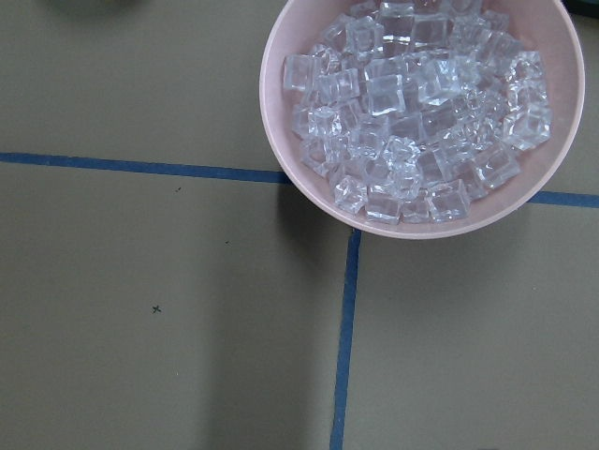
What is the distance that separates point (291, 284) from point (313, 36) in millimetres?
200

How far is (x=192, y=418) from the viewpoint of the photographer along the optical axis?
37.1 cm

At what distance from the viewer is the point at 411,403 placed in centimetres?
35.4

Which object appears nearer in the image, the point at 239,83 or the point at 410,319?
the point at 410,319

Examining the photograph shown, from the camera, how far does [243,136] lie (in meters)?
0.387

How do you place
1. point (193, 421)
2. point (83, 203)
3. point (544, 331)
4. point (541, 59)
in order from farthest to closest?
point (83, 203), point (193, 421), point (544, 331), point (541, 59)

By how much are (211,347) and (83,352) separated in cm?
11.8

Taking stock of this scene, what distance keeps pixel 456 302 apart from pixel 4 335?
40.3cm

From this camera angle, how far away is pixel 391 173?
1.019 feet

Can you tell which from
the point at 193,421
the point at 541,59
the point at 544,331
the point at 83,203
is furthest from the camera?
the point at 83,203

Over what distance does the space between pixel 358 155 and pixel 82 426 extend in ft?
1.095

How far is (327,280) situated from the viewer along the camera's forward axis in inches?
14.51

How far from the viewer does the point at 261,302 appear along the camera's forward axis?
0.373 m

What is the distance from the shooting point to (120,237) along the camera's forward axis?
0.391m

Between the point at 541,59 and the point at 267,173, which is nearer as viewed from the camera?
the point at 541,59

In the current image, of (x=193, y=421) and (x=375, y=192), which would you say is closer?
(x=375, y=192)

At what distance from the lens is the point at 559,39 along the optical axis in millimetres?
281

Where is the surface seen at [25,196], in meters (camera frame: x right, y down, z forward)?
(-0.257, -0.025, 0.404)

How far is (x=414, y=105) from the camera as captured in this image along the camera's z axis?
30.8cm

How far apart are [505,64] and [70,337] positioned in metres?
0.419

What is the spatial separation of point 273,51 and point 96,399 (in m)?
0.329

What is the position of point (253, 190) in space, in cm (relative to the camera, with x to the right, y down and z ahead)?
(-4.2, -2.9, 38.2)

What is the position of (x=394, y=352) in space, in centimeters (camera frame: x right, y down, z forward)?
(7.8, 10.7, 35.8)
